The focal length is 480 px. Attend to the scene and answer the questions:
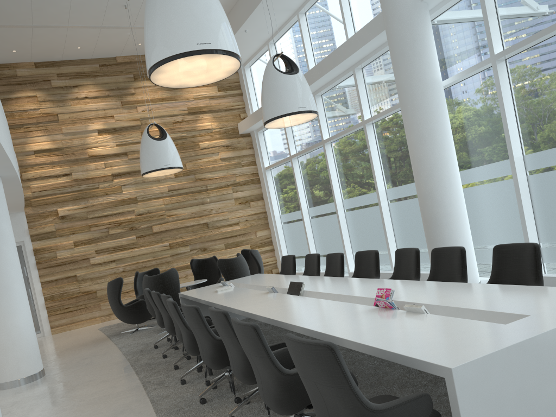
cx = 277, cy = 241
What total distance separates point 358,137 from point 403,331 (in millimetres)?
7508

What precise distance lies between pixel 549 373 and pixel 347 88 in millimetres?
8416

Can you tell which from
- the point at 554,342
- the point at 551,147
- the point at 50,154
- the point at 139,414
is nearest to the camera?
the point at 554,342

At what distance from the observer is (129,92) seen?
1268 centimetres

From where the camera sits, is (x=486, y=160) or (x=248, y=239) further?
(x=248, y=239)

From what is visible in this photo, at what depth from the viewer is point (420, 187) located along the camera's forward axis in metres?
7.22

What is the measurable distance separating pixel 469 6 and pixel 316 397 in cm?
658

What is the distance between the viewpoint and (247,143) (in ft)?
45.2

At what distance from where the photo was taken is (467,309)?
3232 millimetres

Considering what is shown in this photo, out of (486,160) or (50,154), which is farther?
(50,154)

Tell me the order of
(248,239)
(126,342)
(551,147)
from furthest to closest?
(248,239)
(126,342)
(551,147)

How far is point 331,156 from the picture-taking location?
10890mm

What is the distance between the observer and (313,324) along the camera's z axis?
3.69 metres

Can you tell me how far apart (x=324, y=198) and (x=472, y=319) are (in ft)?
28.1

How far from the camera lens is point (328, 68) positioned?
31.1ft

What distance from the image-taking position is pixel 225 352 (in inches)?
175

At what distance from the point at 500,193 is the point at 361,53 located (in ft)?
12.0

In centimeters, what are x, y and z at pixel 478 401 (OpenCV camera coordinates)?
(94, 75, 226)

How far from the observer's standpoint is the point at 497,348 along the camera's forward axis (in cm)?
235

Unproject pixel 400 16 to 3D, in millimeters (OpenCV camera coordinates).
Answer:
(1773, -3270, 6972)

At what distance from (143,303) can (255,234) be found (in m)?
5.00

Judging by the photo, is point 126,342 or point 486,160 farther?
point 126,342

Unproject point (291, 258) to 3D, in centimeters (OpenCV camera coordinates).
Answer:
(24, 29, 847)
